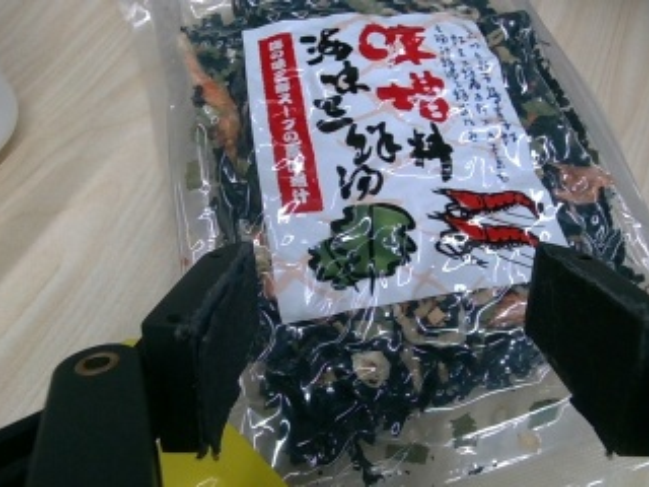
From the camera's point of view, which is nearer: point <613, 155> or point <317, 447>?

point <317, 447>

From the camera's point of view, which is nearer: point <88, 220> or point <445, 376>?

point <445, 376>

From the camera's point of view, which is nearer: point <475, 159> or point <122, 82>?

point <475, 159>

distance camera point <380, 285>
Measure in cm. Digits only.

13.4

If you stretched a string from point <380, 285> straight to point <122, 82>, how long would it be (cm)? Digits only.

13.0

